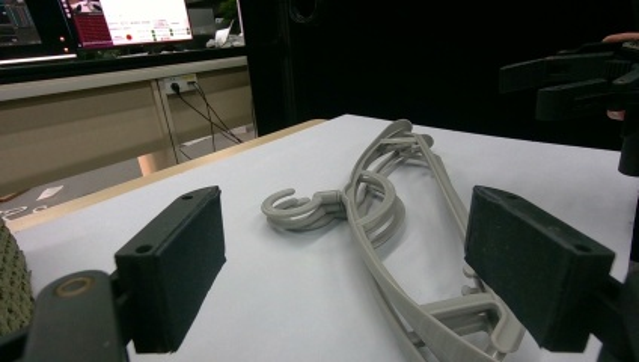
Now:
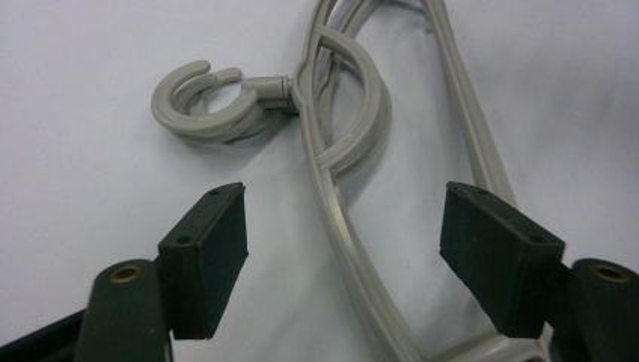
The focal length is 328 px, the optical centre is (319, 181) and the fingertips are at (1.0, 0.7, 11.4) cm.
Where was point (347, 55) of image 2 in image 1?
[375, 181]
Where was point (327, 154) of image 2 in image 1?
[363, 219]
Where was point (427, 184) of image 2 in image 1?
[434, 253]
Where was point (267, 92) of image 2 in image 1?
[327, 198]
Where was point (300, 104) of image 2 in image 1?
[346, 201]
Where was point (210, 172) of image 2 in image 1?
[289, 246]
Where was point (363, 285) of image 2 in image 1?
[386, 293]
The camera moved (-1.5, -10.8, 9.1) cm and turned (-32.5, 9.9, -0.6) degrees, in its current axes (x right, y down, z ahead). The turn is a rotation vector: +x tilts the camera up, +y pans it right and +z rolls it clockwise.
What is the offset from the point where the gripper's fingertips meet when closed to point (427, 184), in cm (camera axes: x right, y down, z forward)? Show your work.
Match in image 1: (434, 253)
Lens distortion: small
Without the rotation = (434, 253) rotated by (32.5, -9.9, 0.6) degrees = (375, 62)
Shift in y = 62 - 184 = -122 px
Pixels from centre = 62 - 181 = -119 px
Depth = (focal length * move down - pixels from centre * move ahead) / shift = (328 * (-10.8) - (-119) * 9.1) / (-122) = (-3542.4 - (-1082.9)) / (-122) = -2459.5 / (-122) = 20.2 cm
Right of the camera = (x - centre x) * depth / focal length = (427 - 319) * 20.2 / 328 = 6.7 cm
Down from the camera = (y - centre y) * depth / focal length = (184 - 181) * 20.2 / 328 = 0.2 cm
From the fingertips = (right, down, depth) - fingertips = (6.7, 0.2, 20.2) - (1.0, 0.7, 11.4) = (5.7, -0.5, 8.8) cm
Between the fingers? no
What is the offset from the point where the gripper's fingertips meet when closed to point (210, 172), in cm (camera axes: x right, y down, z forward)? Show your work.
Match in image 1: (289, 246)
Lens distortion: small
Without the rotation = (289, 246) rotated by (32.5, -9.9, 0.6) degrees = (226, 51)
Shift in y = 51 - 172 = -121 px
Pixels from centre = 51 - 181 = -130 px
Depth = (focal length * move down - pixels from centre * move ahead) / shift = (328 * (-10.8) - (-130) * 9.1) / (-121) = (-3542.4 - (-1183)) / (-121) = -2359.4 / (-121) = 19.5 cm
Right of the camera = (x - centre x) * depth / focal length = (210 - 319) * 19.5 / 328 = -6.5 cm
Down from the camera = (y - centre y) * depth / focal length = (172 - 181) * 19.5 / 328 = -0.5 cm
From the fingertips = (right, down, depth) - fingertips = (-6.5, -0.5, 19.5) - (1.0, 0.7, 11.4) = (-7.5, -1.2, 8.1) cm
Between the fingers? no
